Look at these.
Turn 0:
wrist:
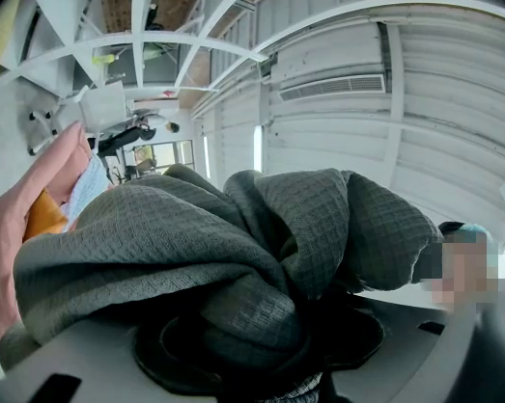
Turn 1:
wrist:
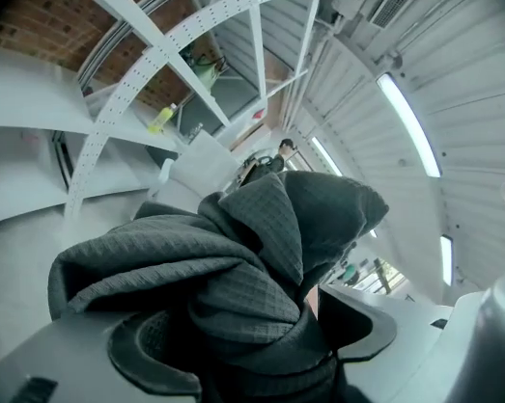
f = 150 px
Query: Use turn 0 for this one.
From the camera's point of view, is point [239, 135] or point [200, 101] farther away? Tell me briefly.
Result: Given point [200, 101] and point [239, 135], the farther one from the lens is point [200, 101].
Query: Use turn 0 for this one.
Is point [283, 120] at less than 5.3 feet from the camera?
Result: nope
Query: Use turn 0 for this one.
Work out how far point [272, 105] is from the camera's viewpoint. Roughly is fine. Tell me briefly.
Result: The camera sees point [272, 105] at a depth of 8 feet.
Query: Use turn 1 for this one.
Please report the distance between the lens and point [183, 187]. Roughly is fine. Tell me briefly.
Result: Relative to the camera, point [183, 187] sits at a depth of 4 feet.
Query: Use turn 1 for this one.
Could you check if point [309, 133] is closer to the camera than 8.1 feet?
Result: nope
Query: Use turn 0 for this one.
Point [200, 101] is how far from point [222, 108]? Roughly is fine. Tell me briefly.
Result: In the real scene, point [222, 108] and point [200, 101] are separated by 3 feet, point to point.
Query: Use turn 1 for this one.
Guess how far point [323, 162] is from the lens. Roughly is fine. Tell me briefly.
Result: The z-distance from the camera to point [323, 162] is 16 feet.
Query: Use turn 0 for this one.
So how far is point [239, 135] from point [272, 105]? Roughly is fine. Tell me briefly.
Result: A straight line from point [239, 135] to point [272, 105] would be 4 feet long.
